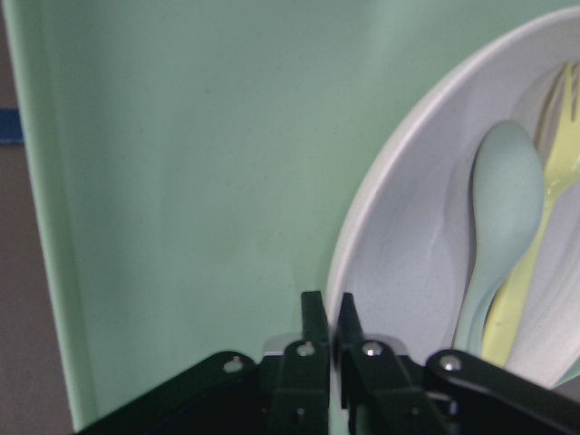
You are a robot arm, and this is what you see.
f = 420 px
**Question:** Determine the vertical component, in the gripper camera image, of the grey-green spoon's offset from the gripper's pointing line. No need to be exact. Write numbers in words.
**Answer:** up by five centimetres

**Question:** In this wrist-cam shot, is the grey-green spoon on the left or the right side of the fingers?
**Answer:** right

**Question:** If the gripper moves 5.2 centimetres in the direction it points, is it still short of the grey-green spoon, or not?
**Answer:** no

